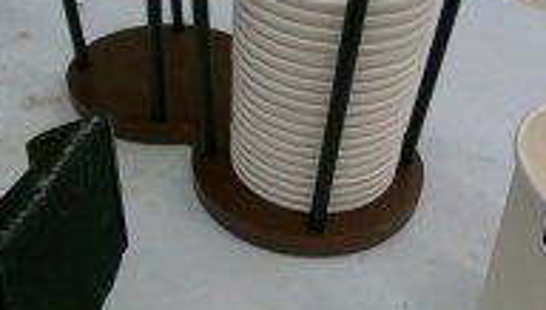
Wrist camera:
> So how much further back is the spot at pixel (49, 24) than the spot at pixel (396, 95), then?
approx. 15.8 cm
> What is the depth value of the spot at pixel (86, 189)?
approx. 9.0 cm
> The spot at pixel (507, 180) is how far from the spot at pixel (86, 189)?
approx. 25.2 cm
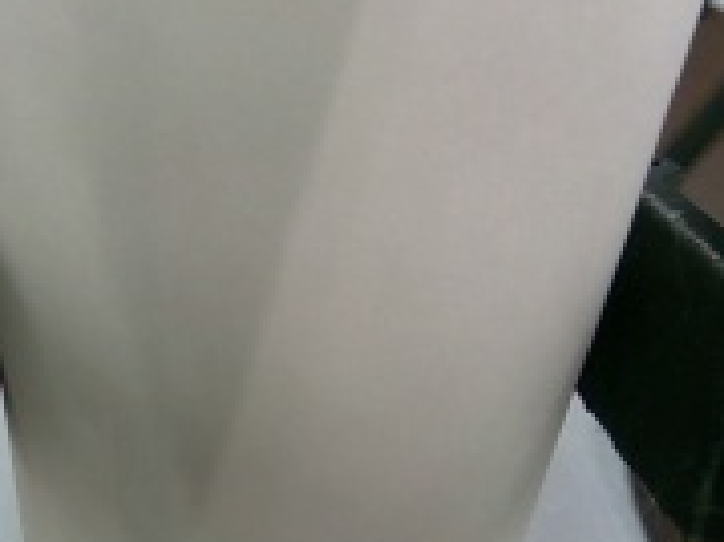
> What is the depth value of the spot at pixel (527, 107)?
approx. 6.5 cm
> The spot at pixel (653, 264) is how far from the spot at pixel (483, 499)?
approx. 2.8 cm
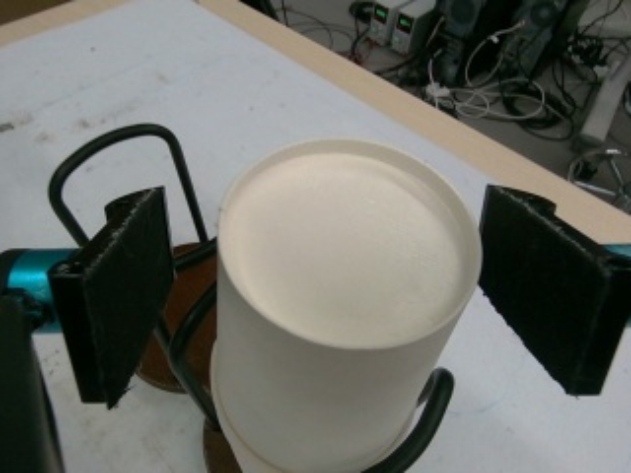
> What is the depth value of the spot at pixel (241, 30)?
approx. 50.9 cm
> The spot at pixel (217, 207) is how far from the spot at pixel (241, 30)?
approx. 27.8 cm
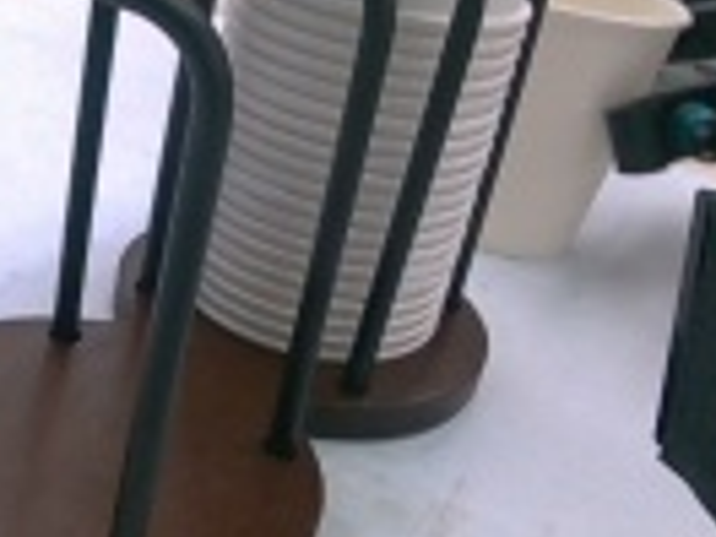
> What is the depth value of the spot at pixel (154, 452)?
approx. 20.0 cm
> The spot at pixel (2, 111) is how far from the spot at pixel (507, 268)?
approx. 20.3 cm
